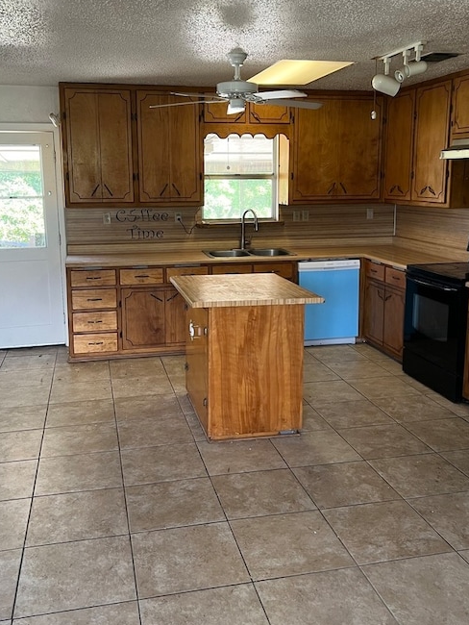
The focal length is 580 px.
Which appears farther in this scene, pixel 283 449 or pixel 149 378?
pixel 149 378

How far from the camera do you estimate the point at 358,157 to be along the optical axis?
222 inches

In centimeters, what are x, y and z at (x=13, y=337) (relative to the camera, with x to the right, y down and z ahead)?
(-210, 23, 556)

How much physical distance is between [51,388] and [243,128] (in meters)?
2.89

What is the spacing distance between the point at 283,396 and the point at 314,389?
88 centimetres

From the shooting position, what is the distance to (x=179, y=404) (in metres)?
4.24

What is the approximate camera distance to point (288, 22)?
310 centimetres

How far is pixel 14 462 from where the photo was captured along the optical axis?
11.1ft

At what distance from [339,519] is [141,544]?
92 cm

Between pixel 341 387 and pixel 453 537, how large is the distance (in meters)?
1.97

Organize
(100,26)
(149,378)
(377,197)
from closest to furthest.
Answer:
(100,26), (149,378), (377,197)

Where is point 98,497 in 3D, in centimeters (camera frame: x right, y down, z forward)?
(-69, 93, 301)

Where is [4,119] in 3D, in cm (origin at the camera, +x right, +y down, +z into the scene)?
(-206, -172, 512)

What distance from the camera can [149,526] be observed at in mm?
2763

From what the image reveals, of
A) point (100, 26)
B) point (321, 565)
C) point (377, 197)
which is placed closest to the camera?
point (321, 565)

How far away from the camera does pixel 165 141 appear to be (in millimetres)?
5195

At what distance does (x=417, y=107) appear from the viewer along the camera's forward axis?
5.05m

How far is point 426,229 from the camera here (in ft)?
18.5

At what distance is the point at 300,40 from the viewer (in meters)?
3.54

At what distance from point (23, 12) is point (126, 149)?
7.28ft

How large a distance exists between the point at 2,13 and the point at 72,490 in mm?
2490

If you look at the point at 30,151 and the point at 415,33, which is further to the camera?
the point at 30,151

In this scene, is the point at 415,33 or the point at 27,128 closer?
the point at 415,33
